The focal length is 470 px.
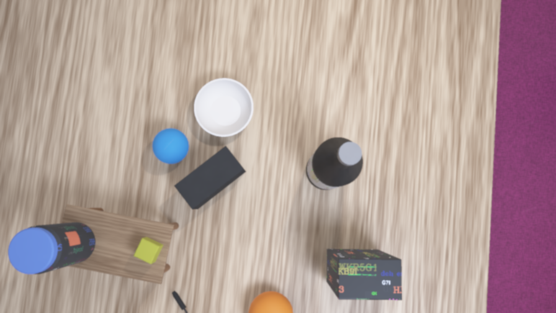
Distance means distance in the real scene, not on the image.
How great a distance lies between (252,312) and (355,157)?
14.74 inches

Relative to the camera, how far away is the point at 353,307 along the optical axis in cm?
88.4

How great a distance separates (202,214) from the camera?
90.0cm

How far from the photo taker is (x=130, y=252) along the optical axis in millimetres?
781

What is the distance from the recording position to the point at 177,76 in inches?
36.50

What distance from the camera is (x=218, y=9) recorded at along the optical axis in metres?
0.942

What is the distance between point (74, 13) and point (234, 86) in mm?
359

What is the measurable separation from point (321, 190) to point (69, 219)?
0.451 meters

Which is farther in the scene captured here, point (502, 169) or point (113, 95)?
point (502, 169)

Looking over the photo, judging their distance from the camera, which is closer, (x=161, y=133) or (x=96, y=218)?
(x=96, y=218)

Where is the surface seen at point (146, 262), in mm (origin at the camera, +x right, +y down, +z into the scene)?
(-218, 175, 779)

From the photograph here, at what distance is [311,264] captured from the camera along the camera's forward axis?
0.891 meters

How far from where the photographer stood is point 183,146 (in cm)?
86.1

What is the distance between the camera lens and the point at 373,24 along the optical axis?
94.1 cm

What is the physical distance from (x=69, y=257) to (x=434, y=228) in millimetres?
640

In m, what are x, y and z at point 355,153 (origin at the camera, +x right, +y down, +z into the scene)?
(0.101, -0.004, 0.611)

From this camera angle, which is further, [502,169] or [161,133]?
[502,169]
